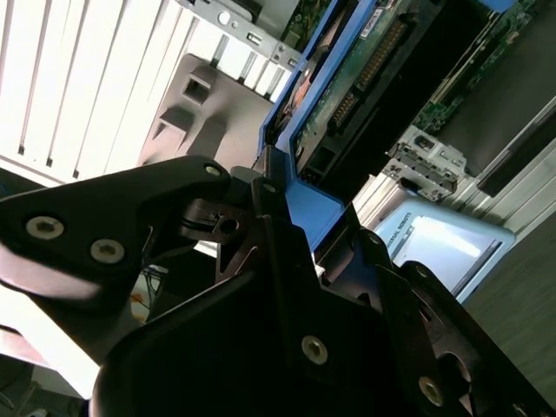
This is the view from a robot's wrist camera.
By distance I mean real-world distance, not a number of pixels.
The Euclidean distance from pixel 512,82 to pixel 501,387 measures 16 inches.
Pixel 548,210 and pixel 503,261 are 54 inches apart.
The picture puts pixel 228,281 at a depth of 3 inches.
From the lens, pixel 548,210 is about 22 inches away.
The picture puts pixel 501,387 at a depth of 3 inches.
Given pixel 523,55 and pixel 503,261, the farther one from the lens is pixel 503,261.
